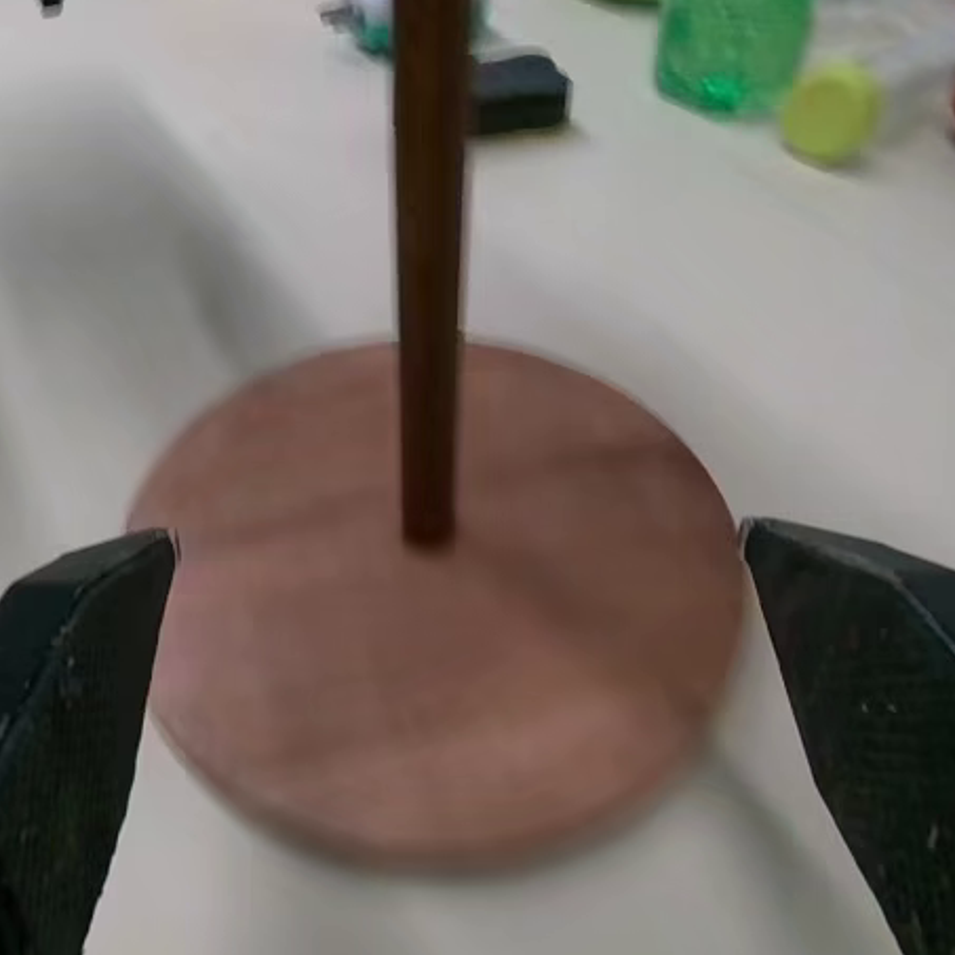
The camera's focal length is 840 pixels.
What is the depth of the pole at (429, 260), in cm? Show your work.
Real span ≈ 1.1 cm
Endpoints: (397, 260), (462, 260)
Apparent span = 462 - 397 = 65 px
Depth = focal length × real span / apparent span = 840 × 1.1 / 65 = 14.2 cm
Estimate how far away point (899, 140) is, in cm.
33.7
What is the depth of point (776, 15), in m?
0.324
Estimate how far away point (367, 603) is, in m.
0.177
